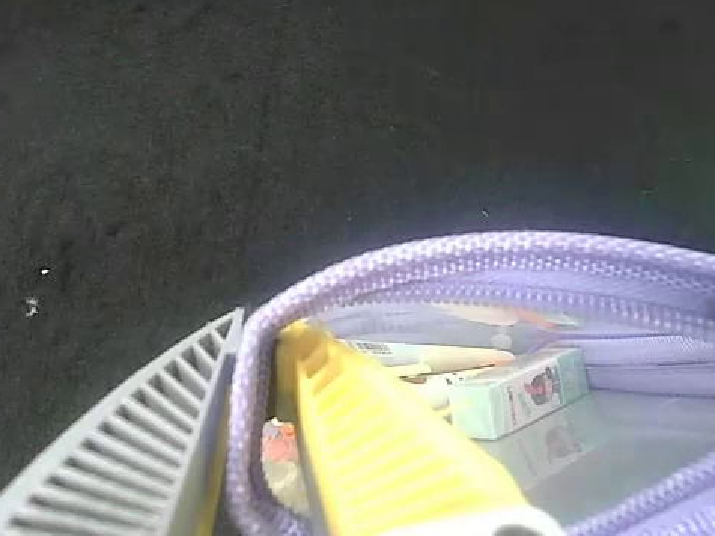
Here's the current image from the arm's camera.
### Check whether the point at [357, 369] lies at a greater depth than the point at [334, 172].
no

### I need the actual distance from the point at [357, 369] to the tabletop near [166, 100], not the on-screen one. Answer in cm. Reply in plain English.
~23.9 centimetres

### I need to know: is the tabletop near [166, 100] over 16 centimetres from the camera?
yes

